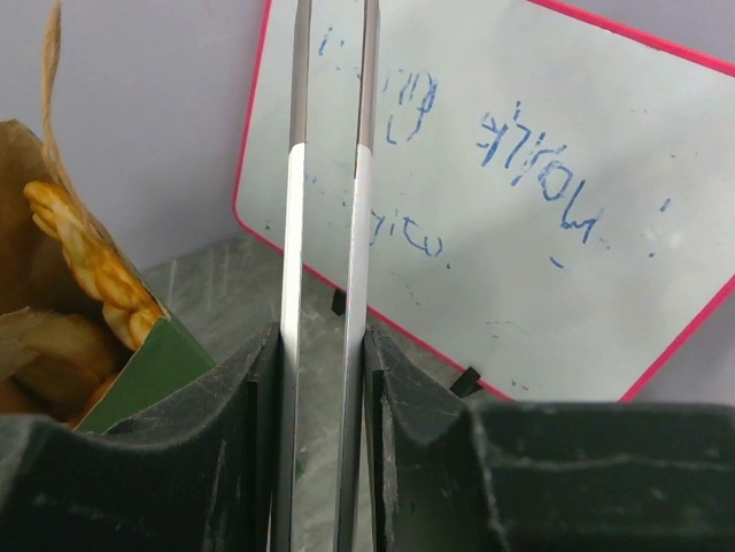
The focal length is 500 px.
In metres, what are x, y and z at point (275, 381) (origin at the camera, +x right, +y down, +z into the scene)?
(-0.023, 0.026, 0.120)

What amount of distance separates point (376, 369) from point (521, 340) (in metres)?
0.347

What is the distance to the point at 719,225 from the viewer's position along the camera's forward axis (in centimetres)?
32.3

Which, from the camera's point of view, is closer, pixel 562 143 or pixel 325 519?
pixel 562 143

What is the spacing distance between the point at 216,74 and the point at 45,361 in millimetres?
292

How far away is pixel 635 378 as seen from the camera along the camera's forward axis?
0.388 meters

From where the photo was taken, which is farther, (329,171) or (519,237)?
(329,171)

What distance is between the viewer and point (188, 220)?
0.557 m

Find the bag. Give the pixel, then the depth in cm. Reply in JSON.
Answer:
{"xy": [153, 368], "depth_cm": 20.4}

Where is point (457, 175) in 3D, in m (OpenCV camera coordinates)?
(0.071, -0.080, 0.399)

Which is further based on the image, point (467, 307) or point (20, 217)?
point (467, 307)

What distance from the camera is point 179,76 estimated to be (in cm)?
43.6

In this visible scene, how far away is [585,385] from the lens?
0.412m

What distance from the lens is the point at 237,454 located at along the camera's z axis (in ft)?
0.258

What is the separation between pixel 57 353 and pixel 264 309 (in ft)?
0.834

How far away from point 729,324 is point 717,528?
0.434 metres

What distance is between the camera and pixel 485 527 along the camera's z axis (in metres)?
0.033

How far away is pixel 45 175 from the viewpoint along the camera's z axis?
0.311 meters
